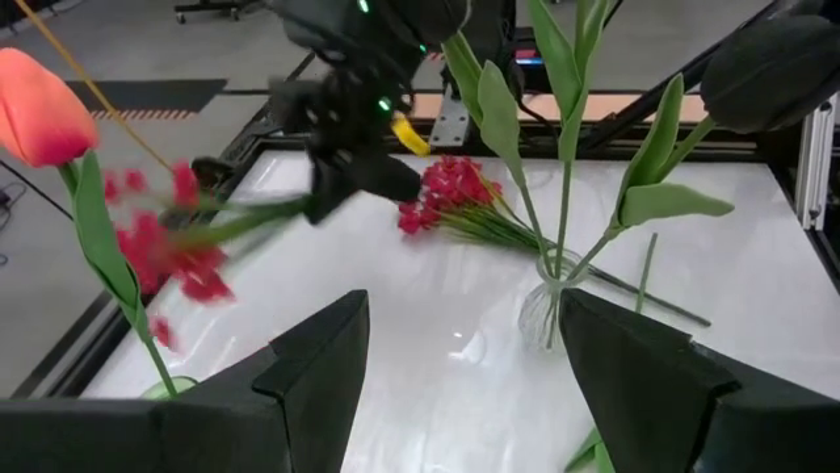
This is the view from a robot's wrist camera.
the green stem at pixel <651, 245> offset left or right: Right 24.1 cm.
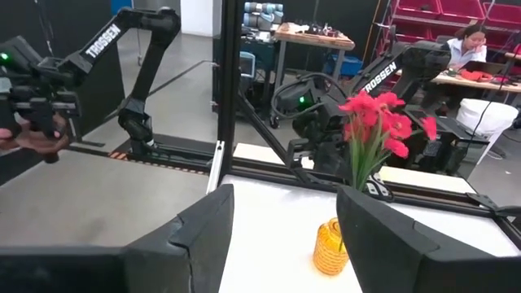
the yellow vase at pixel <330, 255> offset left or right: Right 11.1 cm.
